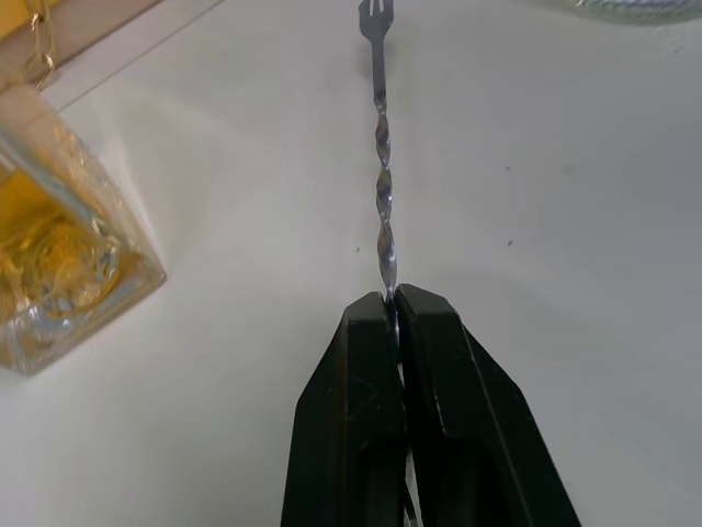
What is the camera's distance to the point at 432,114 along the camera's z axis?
6.15 inches

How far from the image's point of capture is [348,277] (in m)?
0.126

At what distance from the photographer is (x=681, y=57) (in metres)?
0.149

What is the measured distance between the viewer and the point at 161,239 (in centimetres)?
15.4

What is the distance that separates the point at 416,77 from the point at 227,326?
0.118 meters

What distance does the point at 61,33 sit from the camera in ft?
0.765

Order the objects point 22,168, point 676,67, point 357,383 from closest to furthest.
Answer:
1. point 357,383
2. point 22,168
3. point 676,67

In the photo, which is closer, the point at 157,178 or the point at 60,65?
the point at 157,178

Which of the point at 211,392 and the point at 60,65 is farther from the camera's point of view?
the point at 60,65

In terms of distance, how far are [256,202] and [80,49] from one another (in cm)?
18.0

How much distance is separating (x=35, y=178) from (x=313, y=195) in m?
0.079

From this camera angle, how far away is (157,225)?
159mm

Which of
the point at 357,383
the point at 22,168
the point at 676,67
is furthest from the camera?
the point at 676,67

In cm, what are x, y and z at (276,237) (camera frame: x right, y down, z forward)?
(-2.4, -0.9, 14.2)

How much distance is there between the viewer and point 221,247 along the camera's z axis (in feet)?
0.479

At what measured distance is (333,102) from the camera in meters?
0.172

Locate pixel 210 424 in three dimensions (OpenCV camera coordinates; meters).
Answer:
(-0.036, 0.040, 0.110)

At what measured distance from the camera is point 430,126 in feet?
0.501

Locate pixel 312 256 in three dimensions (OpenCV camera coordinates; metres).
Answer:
(-0.012, -0.003, 0.134)

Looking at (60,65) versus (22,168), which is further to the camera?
(60,65)

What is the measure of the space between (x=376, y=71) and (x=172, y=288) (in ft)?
0.381

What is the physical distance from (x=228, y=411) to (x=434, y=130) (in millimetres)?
111
